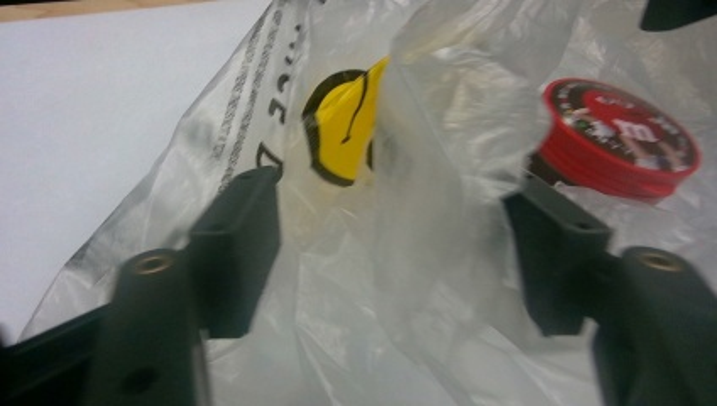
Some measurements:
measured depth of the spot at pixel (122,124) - 20.1 cm.
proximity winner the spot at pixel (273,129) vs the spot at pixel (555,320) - The spot at pixel (555,320).
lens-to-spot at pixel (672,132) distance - 14.8 cm.
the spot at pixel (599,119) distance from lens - 14.5 cm.
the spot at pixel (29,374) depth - 5.8 cm.
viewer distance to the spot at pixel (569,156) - 14.1 cm.
